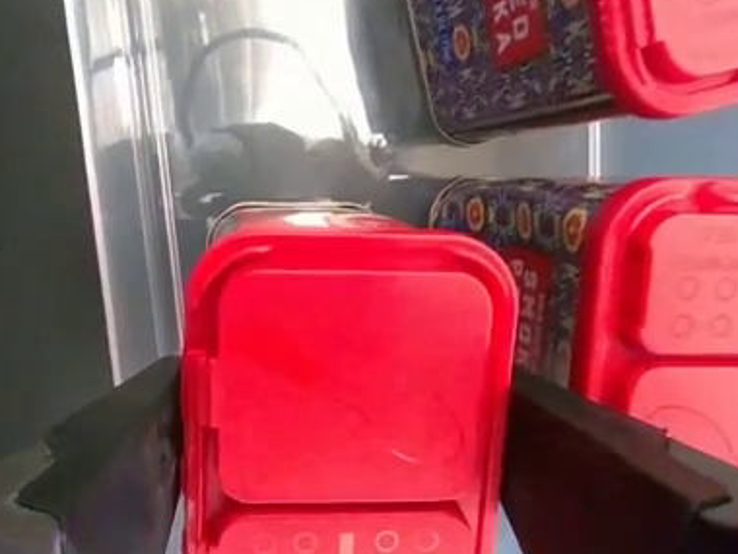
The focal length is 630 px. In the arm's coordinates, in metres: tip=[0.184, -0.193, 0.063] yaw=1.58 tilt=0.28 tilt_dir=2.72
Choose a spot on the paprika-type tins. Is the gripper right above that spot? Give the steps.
Paprika-type tins: pixel (348, 432)
Spot straight below the gripper: (341, 382)
Error right in the picture ≈ -0.004 m
Error up in the picture ≈ 0.000 m
Picture right, in the arm's axes = (cos(yaw), sin(yaw)) = (cos(1.58), sin(1.58)) = (-0.009, 1.000)
Picture up, in the arm's axes = (-sin(yaw), cos(yaw)) = (-1.000, -0.009)
Move = error right · picture right + error up · picture up = -0.004 · (-0.009, 1.000) + 0.000 · (-1.000, -0.009) = (0.000, -0.004) m
New position = tip + move = (0.184, -0.193) + (0.000, -0.004) = (0.184, -0.197) m
Distance to move = √(0.000² + (-0.004)²) = 0.004 m
Lined up (within 0.02 m)? 0.004 < 0.02, so yes
